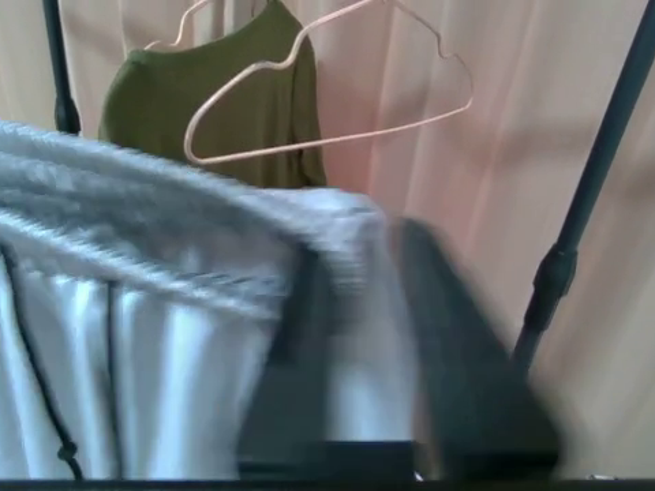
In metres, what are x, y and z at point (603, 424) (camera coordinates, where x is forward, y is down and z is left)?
(0.776, 0.321, -0.494)

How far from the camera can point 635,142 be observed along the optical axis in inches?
22.95

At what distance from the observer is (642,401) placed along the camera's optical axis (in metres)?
0.733

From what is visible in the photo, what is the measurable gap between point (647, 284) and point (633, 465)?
0.373 metres

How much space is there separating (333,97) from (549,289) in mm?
435

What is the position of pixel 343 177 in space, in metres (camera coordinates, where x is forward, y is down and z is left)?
(0.754, -0.114, -0.027)

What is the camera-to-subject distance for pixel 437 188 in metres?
0.706

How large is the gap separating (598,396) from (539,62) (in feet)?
1.868

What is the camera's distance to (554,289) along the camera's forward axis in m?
0.432

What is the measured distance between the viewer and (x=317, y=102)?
72.0 centimetres

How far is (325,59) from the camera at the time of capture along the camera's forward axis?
67.7cm

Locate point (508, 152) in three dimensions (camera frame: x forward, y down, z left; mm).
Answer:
(643, -136, -265)

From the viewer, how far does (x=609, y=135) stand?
0.366m

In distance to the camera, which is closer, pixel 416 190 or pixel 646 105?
pixel 646 105

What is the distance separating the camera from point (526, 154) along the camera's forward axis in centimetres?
63.7

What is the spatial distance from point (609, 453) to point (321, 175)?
0.727 m

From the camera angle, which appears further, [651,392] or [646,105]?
[651,392]

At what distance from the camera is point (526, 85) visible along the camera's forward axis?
60.0cm

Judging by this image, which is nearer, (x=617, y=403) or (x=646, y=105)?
(x=646, y=105)

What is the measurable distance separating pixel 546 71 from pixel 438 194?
0.742 ft

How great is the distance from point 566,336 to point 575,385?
0.343ft
